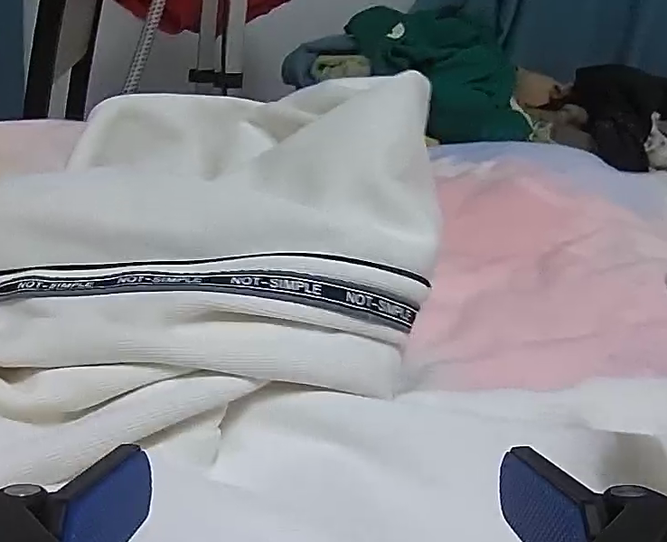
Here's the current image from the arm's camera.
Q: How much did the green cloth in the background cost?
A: Can't tell from the photo.
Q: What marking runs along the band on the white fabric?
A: The dark band has the words "NOT-SIMPLE" repeated along it in pale letters.
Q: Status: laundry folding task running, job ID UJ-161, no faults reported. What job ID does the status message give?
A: The status message gives the job ID as UJ-161.
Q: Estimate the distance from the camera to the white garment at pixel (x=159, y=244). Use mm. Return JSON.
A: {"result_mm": 328}
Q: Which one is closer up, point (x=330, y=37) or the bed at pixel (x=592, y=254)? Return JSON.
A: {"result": "bed at pixel (x=592, y=254)"}
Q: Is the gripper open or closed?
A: It is open.
